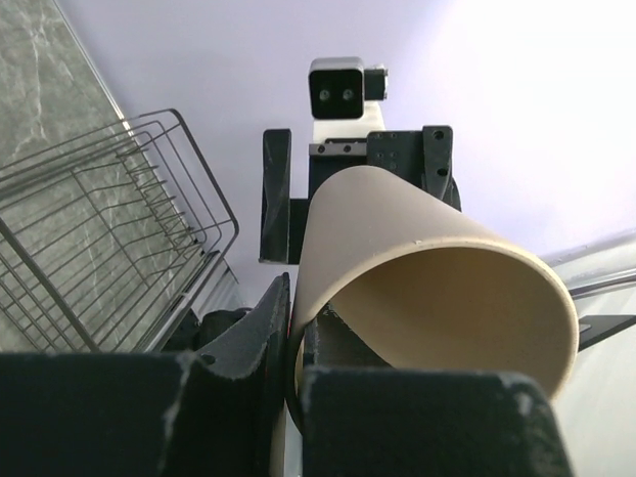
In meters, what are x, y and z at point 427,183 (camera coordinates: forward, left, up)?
(0.264, -0.072, 0.036)

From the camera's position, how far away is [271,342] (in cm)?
8.7

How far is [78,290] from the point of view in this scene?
532 millimetres

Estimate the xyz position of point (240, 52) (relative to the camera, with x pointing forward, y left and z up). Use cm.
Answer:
(70.4, 13.6, 32.8)

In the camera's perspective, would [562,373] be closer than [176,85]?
Yes

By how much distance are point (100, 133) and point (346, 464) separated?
0.752 m

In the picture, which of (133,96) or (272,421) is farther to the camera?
(133,96)

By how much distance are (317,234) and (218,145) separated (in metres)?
0.692

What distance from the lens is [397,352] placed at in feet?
0.554

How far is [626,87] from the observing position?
68.3cm

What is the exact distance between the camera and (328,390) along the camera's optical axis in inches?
1.25

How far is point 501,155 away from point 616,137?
7.99 inches

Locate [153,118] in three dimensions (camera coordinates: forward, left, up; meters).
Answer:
(0.770, 0.317, 0.232)

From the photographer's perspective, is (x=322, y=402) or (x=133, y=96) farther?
(x=133, y=96)

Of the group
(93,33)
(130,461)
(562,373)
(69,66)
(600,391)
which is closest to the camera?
(130,461)

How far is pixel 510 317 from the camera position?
0.456 ft

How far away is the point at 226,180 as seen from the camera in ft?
2.692

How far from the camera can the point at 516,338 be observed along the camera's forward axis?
136 millimetres

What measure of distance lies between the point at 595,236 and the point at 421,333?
84.3 cm

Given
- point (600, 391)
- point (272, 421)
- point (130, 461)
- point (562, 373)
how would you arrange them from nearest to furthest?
1. point (130, 461)
2. point (272, 421)
3. point (562, 373)
4. point (600, 391)

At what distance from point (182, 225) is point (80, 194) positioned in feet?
0.770

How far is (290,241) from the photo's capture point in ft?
0.959

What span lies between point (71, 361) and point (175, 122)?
816 mm
